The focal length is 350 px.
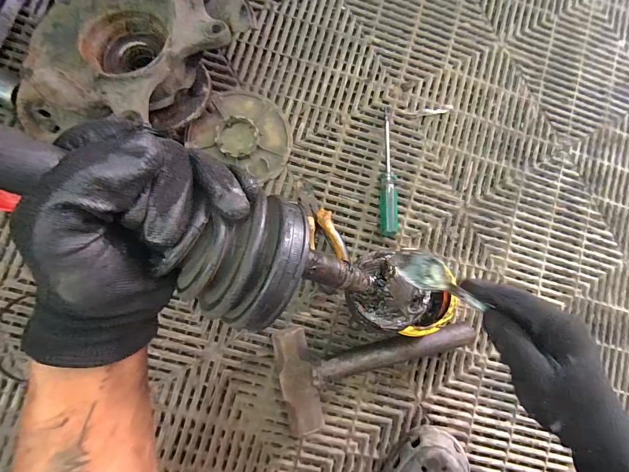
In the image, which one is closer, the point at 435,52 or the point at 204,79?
the point at 204,79

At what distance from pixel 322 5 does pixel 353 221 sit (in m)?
0.33

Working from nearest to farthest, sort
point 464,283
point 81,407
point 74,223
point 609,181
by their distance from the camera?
point 74,223, point 81,407, point 464,283, point 609,181

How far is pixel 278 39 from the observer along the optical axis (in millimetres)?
523

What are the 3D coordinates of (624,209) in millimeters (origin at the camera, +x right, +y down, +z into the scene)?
(493, -43, 505)

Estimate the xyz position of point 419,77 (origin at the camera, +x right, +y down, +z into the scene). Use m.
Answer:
(0.160, -0.240, 0.516)

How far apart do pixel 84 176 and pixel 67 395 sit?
0.416ft

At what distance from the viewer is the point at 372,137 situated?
0.51 m

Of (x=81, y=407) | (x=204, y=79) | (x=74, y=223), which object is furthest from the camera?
(x=204, y=79)

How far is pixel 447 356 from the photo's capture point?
48.1 centimetres

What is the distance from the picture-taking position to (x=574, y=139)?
20.25 inches

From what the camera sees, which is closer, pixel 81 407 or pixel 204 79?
pixel 81 407

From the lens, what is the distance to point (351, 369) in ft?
1.44

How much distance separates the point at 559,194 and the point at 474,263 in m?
0.18

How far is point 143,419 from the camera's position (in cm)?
23.1

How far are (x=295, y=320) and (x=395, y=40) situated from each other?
1.433 feet

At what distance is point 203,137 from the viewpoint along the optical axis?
507 mm

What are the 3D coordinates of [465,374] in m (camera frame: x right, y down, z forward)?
(0.215, 0.195, 0.477)

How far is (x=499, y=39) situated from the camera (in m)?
0.53

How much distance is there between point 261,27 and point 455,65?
0.965 ft

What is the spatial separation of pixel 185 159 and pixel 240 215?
0.133ft

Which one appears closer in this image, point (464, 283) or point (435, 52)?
point (464, 283)

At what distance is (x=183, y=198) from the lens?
189mm
